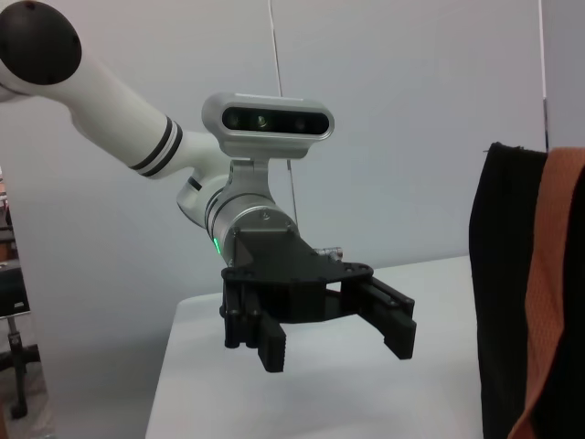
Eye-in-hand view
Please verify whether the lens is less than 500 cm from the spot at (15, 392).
Yes
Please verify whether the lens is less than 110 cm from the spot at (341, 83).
Yes
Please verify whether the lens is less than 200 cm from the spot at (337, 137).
Yes
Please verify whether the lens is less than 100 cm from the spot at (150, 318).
Yes
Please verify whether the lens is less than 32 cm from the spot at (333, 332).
No
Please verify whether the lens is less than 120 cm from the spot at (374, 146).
Yes
